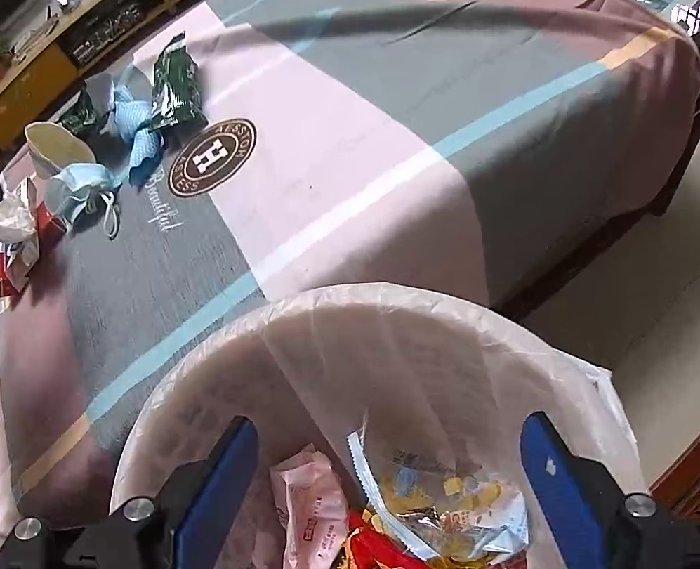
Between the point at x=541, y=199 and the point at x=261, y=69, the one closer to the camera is the point at x=541, y=199.
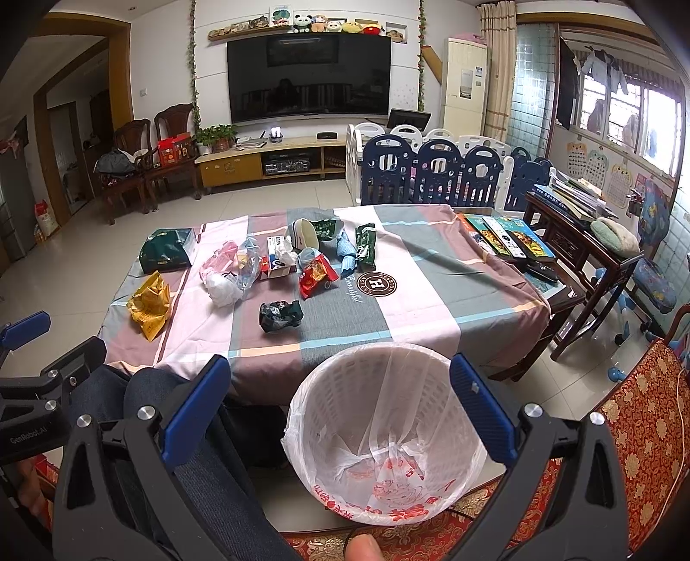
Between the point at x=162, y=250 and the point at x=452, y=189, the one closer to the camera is the point at x=162, y=250.
